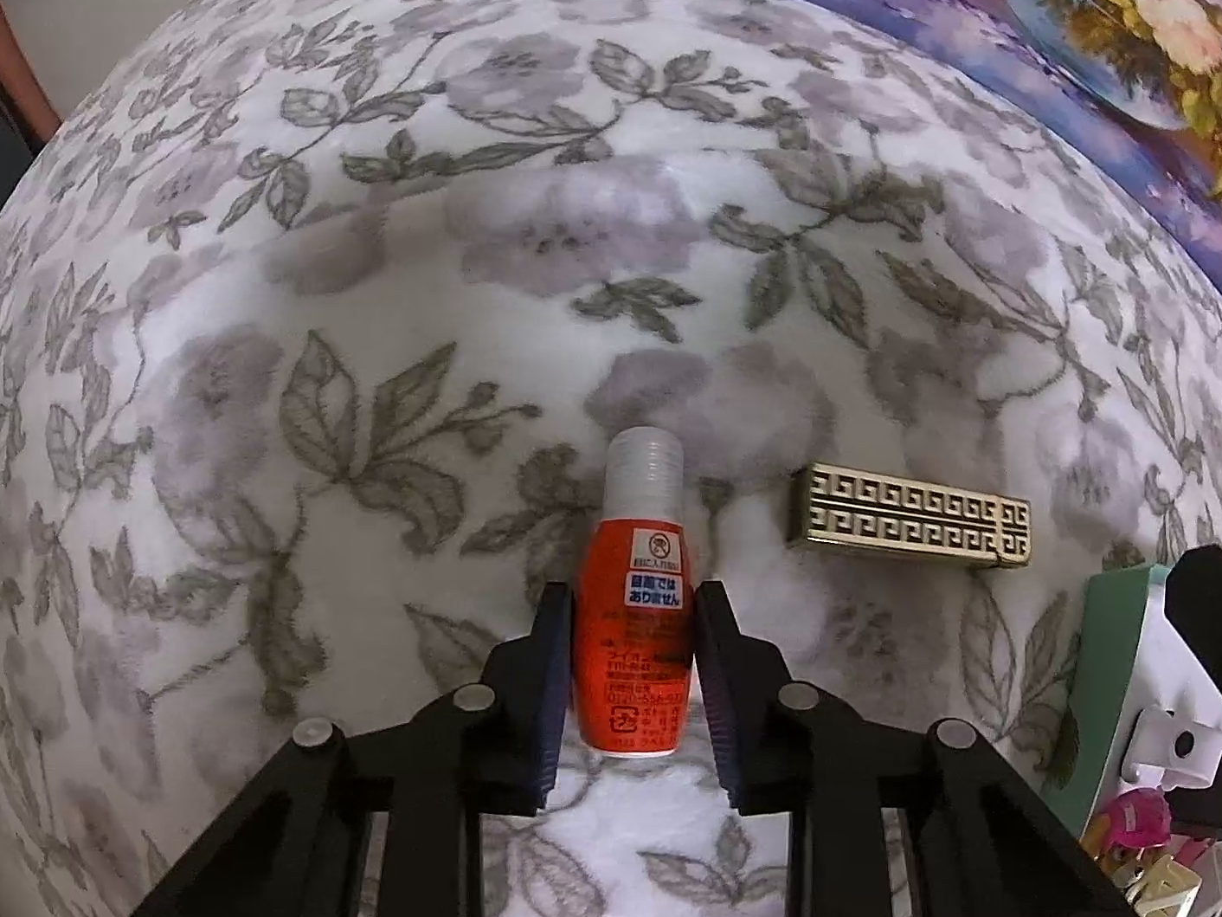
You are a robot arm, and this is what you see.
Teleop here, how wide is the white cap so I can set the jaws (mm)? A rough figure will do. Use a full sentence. The real width of the white cap is roughly 19mm.
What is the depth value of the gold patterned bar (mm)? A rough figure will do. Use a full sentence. The photo places the gold patterned bar at a depth of 125mm.
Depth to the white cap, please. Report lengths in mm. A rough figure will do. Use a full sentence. Looking through the camera, the white cap is about 130mm away.
